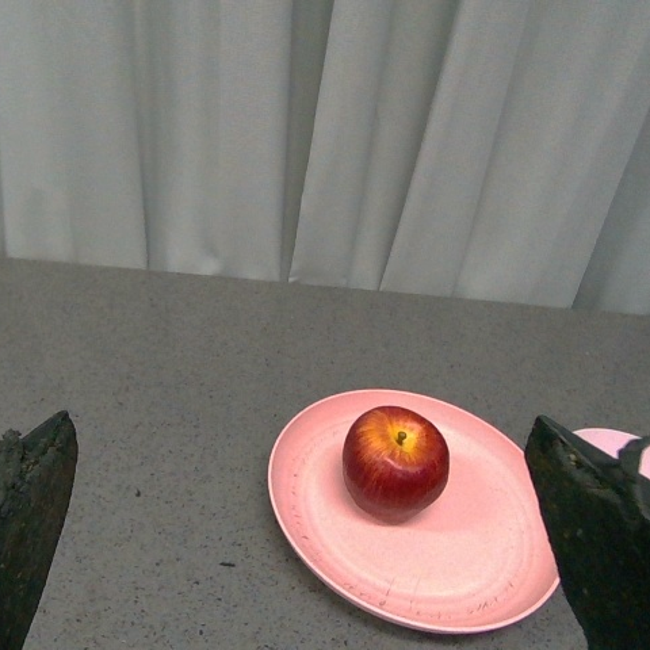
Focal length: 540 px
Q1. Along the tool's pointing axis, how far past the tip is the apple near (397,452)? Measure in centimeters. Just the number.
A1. 21.6

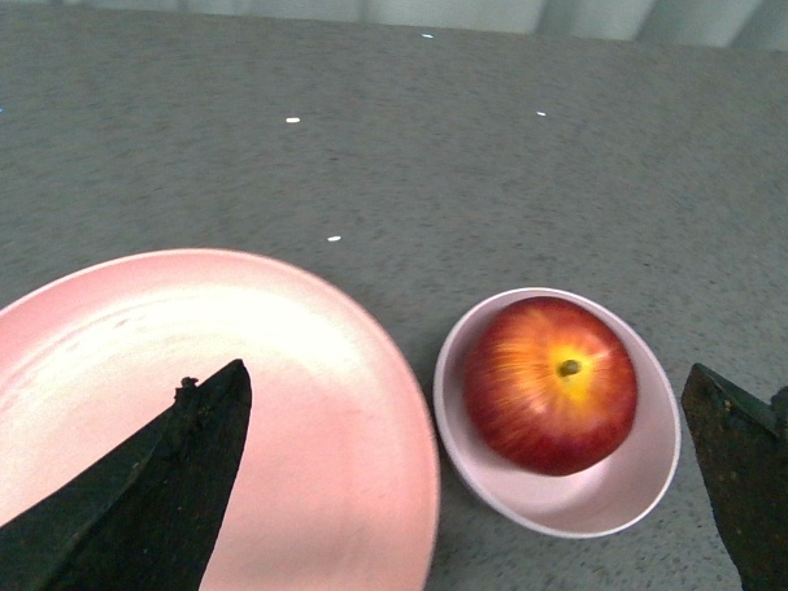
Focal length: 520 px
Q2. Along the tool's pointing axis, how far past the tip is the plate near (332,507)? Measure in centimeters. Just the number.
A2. 7.5

